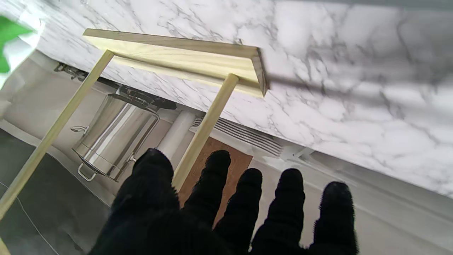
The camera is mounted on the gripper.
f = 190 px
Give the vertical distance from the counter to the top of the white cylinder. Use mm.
139
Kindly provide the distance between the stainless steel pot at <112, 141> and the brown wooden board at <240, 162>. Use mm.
431
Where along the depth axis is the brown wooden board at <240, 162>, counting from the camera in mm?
483
